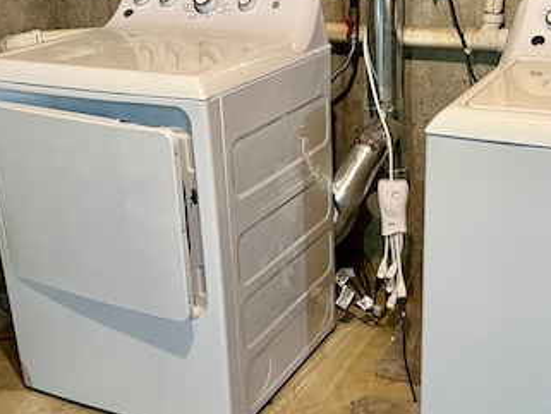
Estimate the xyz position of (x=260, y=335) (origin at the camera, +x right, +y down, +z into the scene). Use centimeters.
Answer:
(-3, 31, 191)

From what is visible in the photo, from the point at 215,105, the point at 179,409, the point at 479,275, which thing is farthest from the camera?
the point at 179,409

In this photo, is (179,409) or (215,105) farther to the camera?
(179,409)

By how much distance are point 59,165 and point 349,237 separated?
100 cm

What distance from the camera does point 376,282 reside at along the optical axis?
2.42 meters

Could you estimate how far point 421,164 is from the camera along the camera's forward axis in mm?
2276

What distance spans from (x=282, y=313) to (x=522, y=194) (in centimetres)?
89

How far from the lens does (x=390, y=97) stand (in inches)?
81.4

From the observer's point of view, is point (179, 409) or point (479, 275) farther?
point (179, 409)

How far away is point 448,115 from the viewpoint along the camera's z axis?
1.27 meters

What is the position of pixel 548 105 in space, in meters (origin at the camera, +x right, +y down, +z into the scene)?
(0.46, -0.17, 1.28)

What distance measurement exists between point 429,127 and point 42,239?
98cm

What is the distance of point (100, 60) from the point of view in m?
1.75

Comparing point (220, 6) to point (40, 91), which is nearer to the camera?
point (40, 91)

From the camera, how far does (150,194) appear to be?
162cm

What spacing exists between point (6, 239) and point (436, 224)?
3.58 feet

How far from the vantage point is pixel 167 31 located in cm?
209

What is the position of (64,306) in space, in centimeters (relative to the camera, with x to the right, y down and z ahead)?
(-50, 24, 195)

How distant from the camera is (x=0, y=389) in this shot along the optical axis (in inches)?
84.2

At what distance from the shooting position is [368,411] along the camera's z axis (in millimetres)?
1945

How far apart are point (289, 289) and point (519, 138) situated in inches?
36.4

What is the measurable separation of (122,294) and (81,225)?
17cm

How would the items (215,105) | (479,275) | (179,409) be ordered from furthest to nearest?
(179,409) → (215,105) → (479,275)
